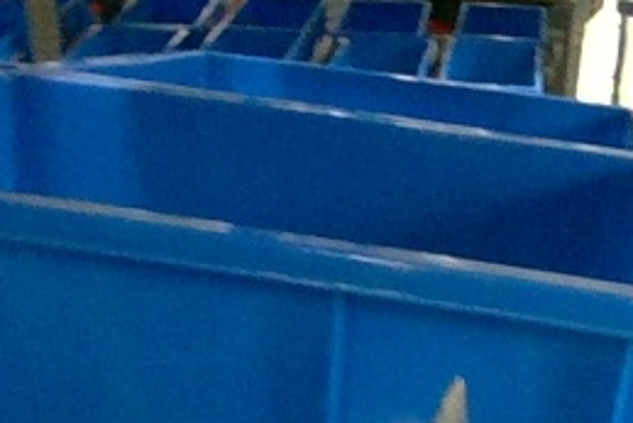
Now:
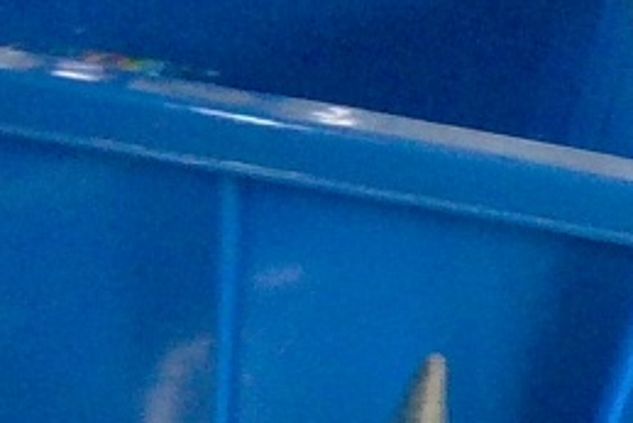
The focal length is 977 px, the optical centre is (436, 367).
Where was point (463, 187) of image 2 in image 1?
[494, 301]
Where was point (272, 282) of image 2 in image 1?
[368, 372]
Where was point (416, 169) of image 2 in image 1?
[463, 290]
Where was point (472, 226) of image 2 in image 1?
[502, 328]
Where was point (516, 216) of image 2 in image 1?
[530, 320]
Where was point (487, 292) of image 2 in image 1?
[514, 375]
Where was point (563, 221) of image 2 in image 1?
[562, 323]
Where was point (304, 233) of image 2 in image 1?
[390, 335]
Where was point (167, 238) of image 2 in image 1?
[301, 340]
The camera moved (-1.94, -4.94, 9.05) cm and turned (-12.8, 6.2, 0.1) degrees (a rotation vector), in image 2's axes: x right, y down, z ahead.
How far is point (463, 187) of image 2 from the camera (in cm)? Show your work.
In image 1: (494, 301)
Lens distortion: small
Corrected for the turn = (494, 301) rotated by (12.8, -6.2, -0.1) degrees = (388, 74)
Shift in y = 74 - 187 = -113 px
Pixels from centre = 74 - 367 = -293 px
Depth = (focal length × move down - pixels from centre × move ahead) / shift = (977 × (-4.94) - (-293) × 9.05) / (-113) = (-4826.38 - (-2651.65)) / (-113) = -2174.73 / (-113) = 19.2 cm
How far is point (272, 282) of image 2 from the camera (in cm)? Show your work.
In image 1: (368, 372)
Lens distortion: small
Corrected for the turn = (368, 372) rotated by (12.8, -6.2, -0.1) degrees = (257, 149)
Shift in y = 149 - 282 = -133 px
Pixels from centre = 149 - 367 = -218 px
Depth = (focal length × move down - pixels from centre × move ahead) / shift = (977 × (-4.94) - (-218) × 9.05) / (-133) = (-4826.38 - (-1972.9)) / (-133) = -2853.48 / (-133) = 21.5 cm
